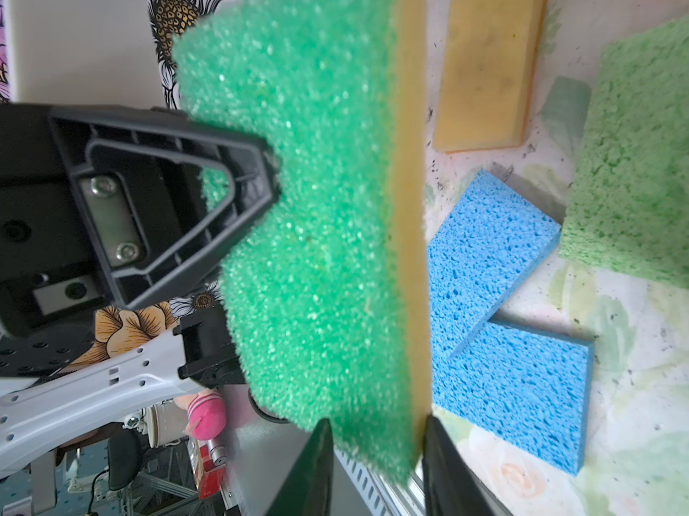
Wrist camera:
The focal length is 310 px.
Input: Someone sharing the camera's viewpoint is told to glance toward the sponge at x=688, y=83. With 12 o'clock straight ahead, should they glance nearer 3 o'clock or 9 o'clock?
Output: 3 o'clock
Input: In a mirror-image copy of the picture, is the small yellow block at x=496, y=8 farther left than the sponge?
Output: no
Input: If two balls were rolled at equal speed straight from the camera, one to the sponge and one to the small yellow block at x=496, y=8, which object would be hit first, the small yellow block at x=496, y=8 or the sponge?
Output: the sponge
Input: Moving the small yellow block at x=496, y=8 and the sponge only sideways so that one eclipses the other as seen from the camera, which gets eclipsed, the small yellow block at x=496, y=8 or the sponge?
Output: the small yellow block
